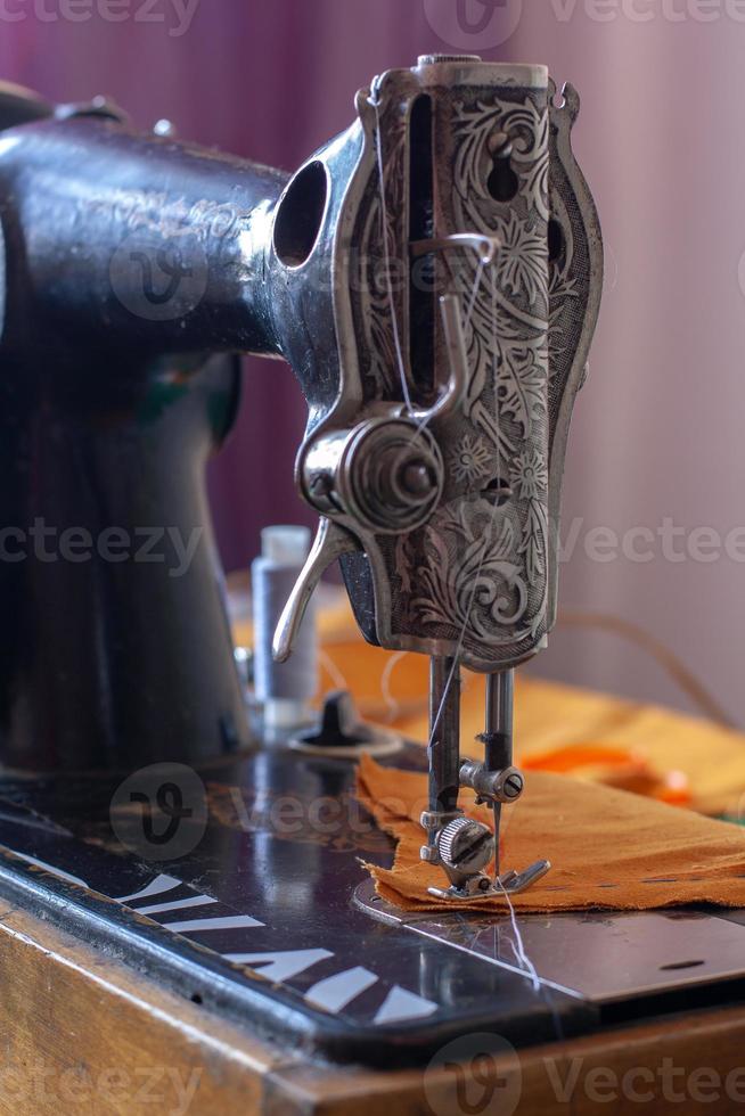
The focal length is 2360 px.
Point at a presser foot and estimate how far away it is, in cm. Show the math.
Pixel: (493, 885)
Endpoints: (430, 894), (549, 870)
Size in the image = sqrt((549 - 430)**2 + (894 - 870)**2) = 121 px
Physical size ~ 2.2 cm
Depth = focal length * physical size / size in the image = 2360 * 2.2 / 121 = 42.9 cm
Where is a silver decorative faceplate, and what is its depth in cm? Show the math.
Pixel: (508, 336)
Endpoints: (458, 655), (467, 63)
Size in the image = sqrt((467 - 458)**2 + (655 - 63)**2) = 592 px
Physical size ~ 10.4 cm
Depth = focal length * physical size / size in the image = 2360 * 10.4 / 592 = 41.5 cm
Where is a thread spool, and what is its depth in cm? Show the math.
Pixel: (267, 613)
Endpoints: (278, 526), (287, 727)
Size in the image = sqrt((287 - 278)**2 + (727 - 526)**2) = 201 px
Physical size ~ 5.1 cm
Depth = focal length * physical size / size in the image = 2360 * 5.1 / 201 = 59.9 cm
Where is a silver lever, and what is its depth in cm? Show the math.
Pixel: (309, 582)
Endpoints: (273, 658), (337, 524)
Size in the image = sqrt((337 - 273)**2 + (658 - 524)**2) = 148 px
Physical size ~ 2.6 cm
Depth = focal length * physical size / size in the image = 2360 * 2.6 / 148 = 41.5 cm
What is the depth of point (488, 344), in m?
0.410
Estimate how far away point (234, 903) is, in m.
0.427
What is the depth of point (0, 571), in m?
0.537
